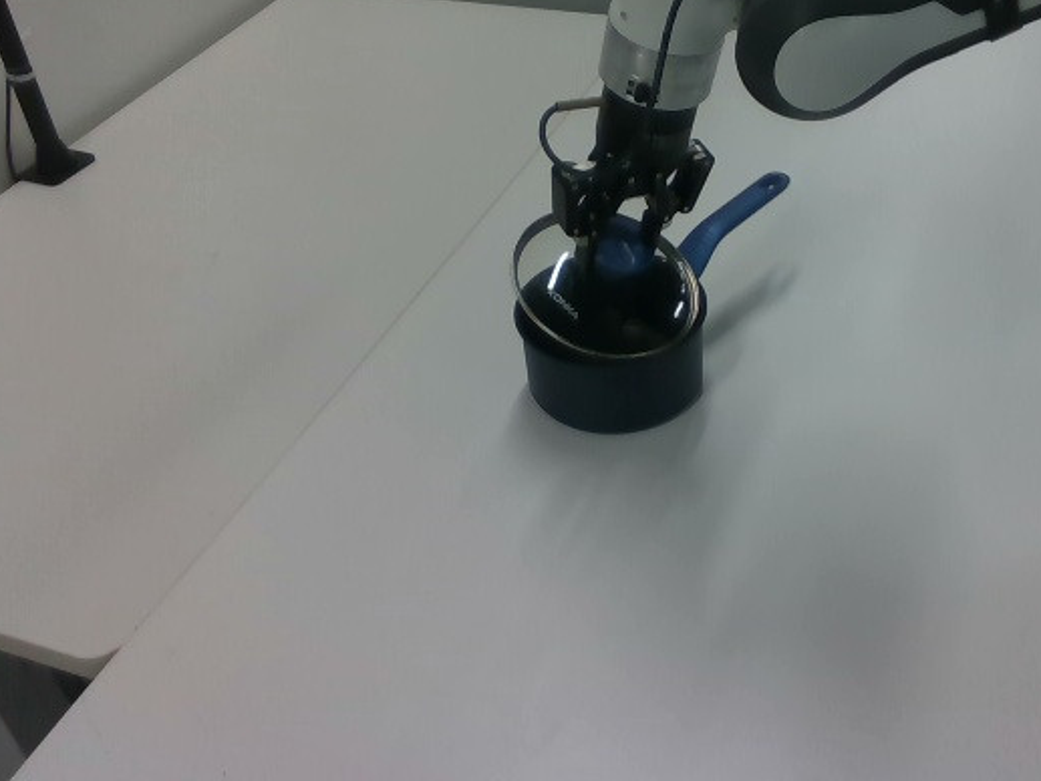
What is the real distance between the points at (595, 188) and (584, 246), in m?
0.050
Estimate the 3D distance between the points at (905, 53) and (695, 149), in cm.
25.5
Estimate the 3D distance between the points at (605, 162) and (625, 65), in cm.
9.4
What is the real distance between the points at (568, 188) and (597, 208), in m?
0.045
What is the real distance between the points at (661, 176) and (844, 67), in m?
0.238
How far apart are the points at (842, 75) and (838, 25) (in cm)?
3.2
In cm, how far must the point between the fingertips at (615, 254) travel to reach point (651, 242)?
3.2
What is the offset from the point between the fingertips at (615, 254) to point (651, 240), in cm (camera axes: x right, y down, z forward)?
3.1, -1.2, -0.4
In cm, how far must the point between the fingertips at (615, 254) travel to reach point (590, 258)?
3.5
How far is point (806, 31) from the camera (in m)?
0.757
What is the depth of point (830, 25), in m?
0.755
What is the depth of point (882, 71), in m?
0.778
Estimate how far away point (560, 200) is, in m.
0.966
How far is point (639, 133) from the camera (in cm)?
91.6
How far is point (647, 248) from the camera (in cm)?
105.0
